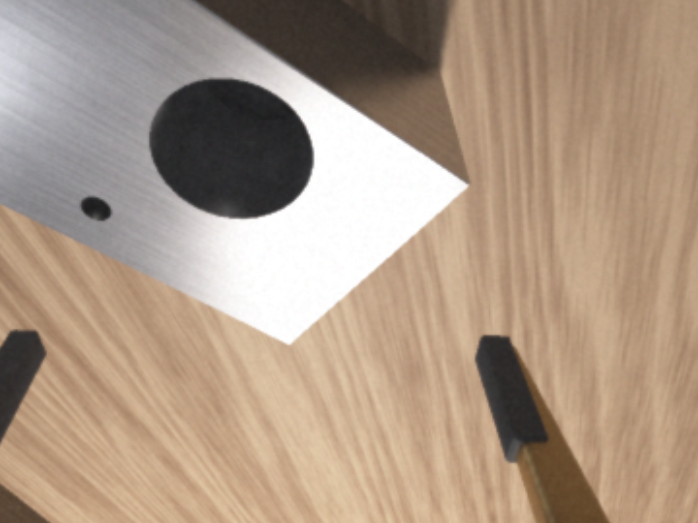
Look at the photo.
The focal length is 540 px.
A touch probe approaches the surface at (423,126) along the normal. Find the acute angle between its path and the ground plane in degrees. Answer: 0 degrees
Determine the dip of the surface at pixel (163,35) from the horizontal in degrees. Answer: 0 degrees
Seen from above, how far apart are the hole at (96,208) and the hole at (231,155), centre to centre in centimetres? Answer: 4.6 centimeters
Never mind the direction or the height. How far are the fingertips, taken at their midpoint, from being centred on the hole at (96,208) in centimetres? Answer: 5.7 centimeters
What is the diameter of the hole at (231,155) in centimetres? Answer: 4.3 centimeters
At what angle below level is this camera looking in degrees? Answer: 46 degrees
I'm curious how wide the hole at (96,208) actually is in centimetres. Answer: 0.9 centimeters
